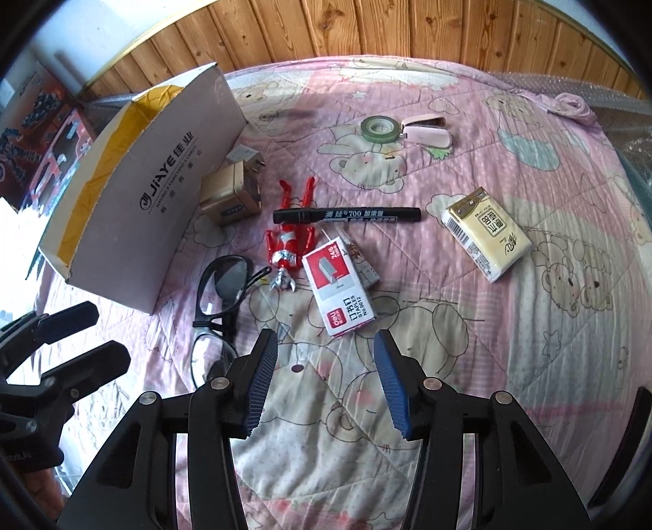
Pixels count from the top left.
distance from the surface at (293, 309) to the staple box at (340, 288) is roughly 48mm
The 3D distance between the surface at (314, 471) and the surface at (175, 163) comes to 337mm.
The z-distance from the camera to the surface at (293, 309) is 211mm.
